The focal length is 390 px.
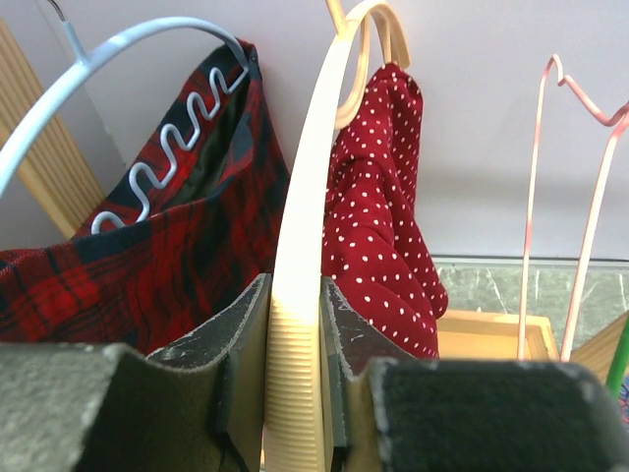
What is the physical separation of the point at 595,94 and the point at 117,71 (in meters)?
0.561

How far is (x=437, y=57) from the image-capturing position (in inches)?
17.01

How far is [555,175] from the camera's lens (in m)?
0.565

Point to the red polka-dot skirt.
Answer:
[378, 216]

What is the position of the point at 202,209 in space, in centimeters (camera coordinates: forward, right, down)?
(29.1, -8.3, -2.2)

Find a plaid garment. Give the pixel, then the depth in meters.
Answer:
(147, 265), 0.260 meters

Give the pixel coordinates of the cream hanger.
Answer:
(295,295)

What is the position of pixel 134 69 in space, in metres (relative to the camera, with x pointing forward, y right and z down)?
(0.431, -0.202, -0.191)

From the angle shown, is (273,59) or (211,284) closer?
(211,284)

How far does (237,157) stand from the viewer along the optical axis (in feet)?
1.029

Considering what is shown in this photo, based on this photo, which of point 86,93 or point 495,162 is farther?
point 495,162

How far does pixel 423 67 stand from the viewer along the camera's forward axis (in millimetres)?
440

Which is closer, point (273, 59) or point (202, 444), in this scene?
point (202, 444)

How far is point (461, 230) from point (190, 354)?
66.9cm

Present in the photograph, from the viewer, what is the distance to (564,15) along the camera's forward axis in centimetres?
39.0

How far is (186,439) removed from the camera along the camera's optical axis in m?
0.054

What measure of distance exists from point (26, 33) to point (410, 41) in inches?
14.87

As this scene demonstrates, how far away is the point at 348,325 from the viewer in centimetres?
9.4

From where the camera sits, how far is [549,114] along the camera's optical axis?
1.584ft

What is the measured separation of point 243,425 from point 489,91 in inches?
19.52

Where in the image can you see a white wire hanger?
(128, 39)
